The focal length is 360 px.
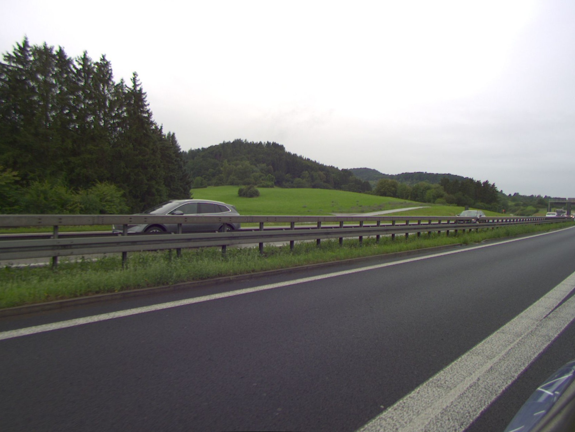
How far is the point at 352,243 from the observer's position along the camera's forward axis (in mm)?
14476

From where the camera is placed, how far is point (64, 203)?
30580mm

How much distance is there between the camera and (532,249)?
625 inches

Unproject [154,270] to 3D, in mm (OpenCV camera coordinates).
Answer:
(-2614, 1026, 6838)

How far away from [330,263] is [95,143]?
128 ft

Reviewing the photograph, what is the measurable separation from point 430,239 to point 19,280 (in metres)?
15.6

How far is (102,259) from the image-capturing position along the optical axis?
23.4 feet

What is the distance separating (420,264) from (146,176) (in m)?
44.5

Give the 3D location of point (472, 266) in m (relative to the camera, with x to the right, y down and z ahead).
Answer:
(5.16, 1.37, 10.43)

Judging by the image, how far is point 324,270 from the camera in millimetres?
9172

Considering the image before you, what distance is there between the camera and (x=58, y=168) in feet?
133

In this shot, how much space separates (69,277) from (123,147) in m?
41.0

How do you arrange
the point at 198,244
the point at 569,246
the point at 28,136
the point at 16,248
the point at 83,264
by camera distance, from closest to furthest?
the point at 16,248 → the point at 83,264 → the point at 198,244 → the point at 569,246 → the point at 28,136

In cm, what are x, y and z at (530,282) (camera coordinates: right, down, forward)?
(523, 138, 814)

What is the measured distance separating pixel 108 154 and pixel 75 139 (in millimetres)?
4222

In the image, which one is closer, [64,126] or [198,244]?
[198,244]

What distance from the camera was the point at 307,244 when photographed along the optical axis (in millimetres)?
13226

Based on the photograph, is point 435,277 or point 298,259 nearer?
point 435,277

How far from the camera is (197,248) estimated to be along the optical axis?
998 centimetres

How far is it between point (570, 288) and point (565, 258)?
657 centimetres

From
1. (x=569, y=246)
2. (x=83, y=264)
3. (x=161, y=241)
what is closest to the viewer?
(x=83, y=264)

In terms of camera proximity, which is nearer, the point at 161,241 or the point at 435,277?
the point at 161,241

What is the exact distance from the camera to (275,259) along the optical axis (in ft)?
31.4
